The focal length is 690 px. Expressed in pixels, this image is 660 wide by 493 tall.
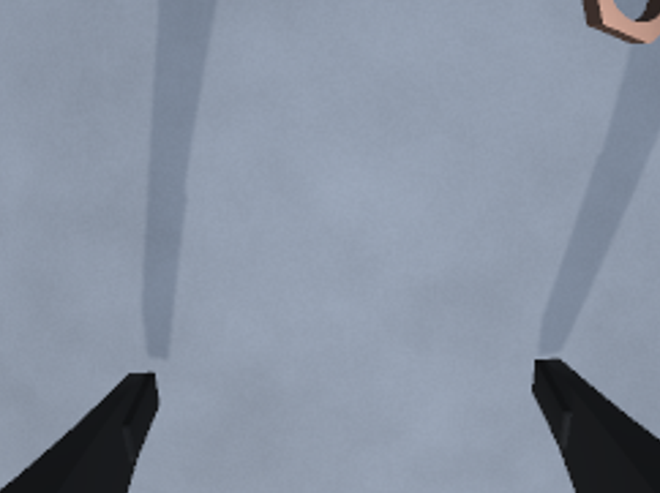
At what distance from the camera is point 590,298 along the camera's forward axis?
0.502 feet

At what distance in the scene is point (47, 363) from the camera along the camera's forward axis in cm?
16.0

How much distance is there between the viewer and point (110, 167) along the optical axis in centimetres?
14.7

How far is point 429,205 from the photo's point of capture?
0.485 feet

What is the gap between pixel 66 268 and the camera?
153mm
